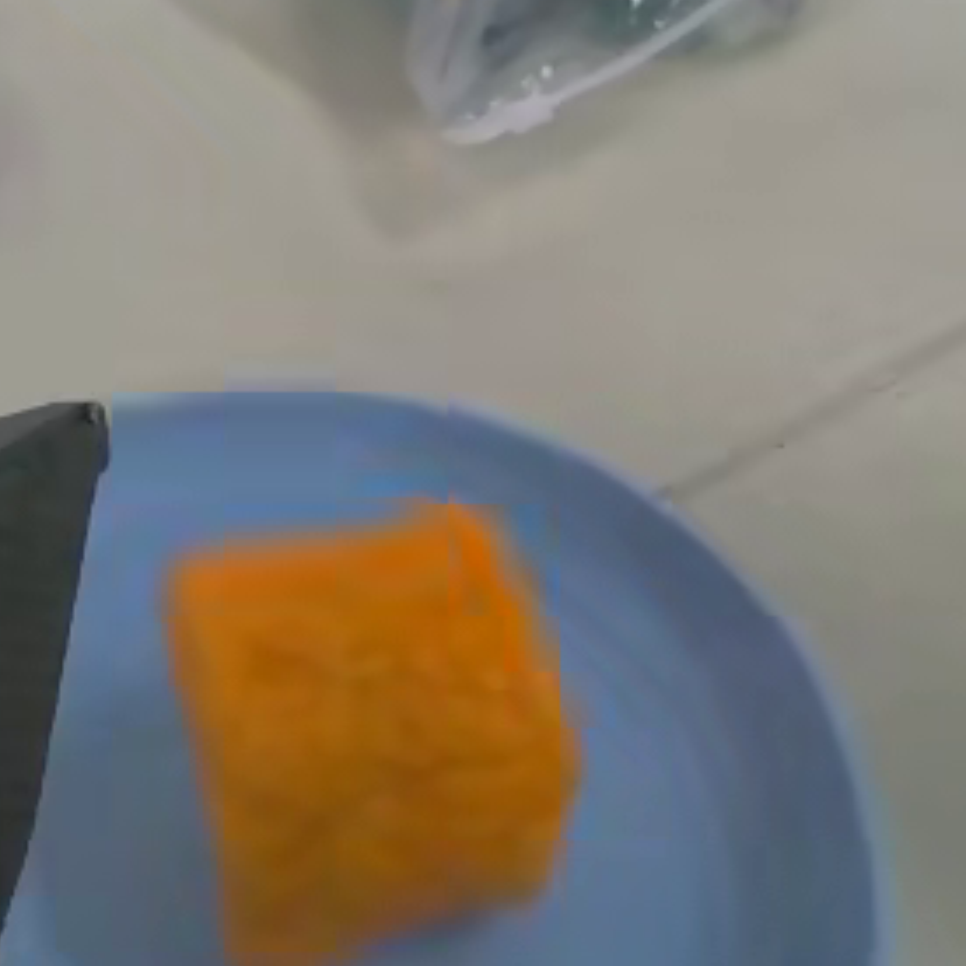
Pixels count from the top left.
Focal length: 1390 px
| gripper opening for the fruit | 0.051 m. |
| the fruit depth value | 0.189 m. |
